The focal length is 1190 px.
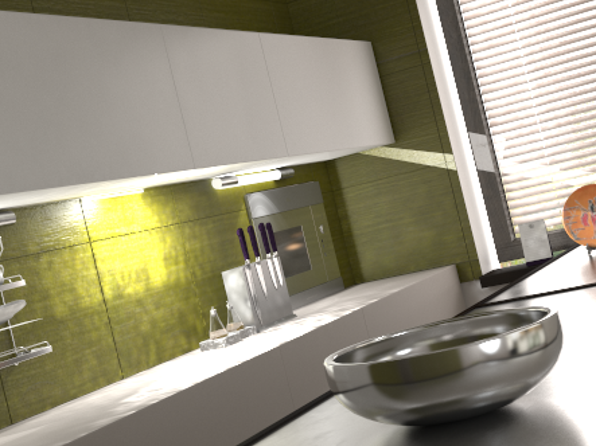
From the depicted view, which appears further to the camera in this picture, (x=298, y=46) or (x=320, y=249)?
(x=320, y=249)

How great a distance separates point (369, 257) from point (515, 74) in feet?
3.19

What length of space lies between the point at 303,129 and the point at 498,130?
3.85 feet

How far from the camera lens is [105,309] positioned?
3.46 metres

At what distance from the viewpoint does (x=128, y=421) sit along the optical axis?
2.66 metres

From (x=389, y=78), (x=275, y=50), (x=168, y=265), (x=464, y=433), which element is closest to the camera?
(x=464, y=433)

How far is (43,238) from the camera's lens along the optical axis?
3.28 m

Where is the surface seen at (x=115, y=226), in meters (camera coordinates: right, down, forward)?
(-0.56, 0.01, 3.60)

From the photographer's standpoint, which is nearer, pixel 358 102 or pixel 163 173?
pixel 163 173

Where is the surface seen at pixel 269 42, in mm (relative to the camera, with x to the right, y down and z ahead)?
(-97, -618, 4077)

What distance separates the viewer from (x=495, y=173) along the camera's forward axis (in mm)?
4991

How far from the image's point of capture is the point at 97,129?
9.93 ft

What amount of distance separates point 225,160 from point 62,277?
0.63m

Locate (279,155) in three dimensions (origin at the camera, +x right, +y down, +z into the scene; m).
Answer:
(-0.06, -0.22, 3.95)

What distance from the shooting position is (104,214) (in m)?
3.56

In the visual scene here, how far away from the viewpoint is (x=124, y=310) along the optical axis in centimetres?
355

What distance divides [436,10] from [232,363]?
2430 mm

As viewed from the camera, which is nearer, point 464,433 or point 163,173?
point 464,433

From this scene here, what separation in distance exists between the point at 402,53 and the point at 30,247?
7.26 feet

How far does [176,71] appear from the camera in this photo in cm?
346

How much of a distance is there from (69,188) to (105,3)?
3.48 feet

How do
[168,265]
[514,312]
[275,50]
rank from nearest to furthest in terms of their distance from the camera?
[514,312], [168,265], [275,50]

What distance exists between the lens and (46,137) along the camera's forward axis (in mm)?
2826
